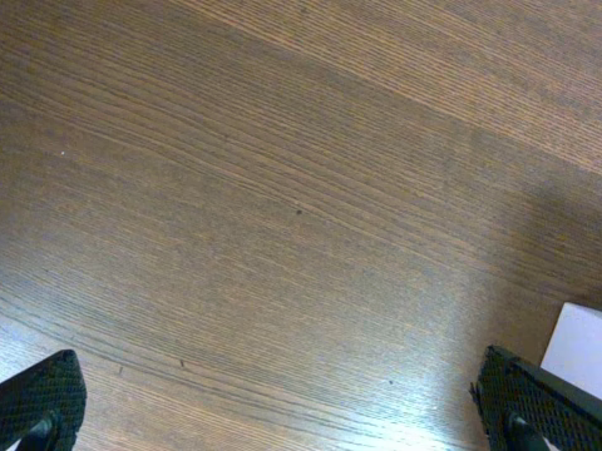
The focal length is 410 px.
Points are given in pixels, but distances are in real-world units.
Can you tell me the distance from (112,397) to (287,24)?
1.031ft

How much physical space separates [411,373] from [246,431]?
14.0 centimetres

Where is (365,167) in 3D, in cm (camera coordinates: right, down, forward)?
(4.8, -4.3, 30.4)

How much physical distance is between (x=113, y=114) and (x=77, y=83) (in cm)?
3.4

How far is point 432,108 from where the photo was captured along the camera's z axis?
0.301 meters

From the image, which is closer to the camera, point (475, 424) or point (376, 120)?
point (376, 120)

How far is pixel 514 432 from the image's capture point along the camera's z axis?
0.084 meters

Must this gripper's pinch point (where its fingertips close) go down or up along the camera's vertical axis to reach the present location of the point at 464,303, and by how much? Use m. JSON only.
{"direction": "down", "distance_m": 0.027}

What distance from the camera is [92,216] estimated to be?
29.7 centimetres

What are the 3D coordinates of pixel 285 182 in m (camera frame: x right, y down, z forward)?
(-0.012, -0.032, 0.302)

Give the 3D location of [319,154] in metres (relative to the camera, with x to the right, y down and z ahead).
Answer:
(0.013, -0.052, 0.301)

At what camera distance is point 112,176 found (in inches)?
11.61

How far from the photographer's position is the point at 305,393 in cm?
32.3

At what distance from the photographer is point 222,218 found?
0.993 ft

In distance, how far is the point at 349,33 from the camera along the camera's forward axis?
0.958 ft

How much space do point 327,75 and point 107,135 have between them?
16.6 centimetres

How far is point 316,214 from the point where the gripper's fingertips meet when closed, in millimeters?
216

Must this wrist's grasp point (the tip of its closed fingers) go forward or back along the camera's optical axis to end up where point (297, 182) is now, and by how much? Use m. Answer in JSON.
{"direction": "forward", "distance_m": 0.207}

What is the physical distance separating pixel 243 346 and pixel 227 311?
0.101 feet

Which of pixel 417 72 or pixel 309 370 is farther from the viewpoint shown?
pixel 309 370

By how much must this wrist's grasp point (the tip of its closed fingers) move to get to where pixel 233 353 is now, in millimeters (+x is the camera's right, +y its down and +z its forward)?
(-48, 66, 220)

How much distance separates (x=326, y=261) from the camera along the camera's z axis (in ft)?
1.019

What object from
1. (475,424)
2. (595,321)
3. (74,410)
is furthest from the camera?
(475,424)

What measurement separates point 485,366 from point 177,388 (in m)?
0.280

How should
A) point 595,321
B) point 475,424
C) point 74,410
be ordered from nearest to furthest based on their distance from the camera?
point 74,410 → point 595,321 → point 475,424

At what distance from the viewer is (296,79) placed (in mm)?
294
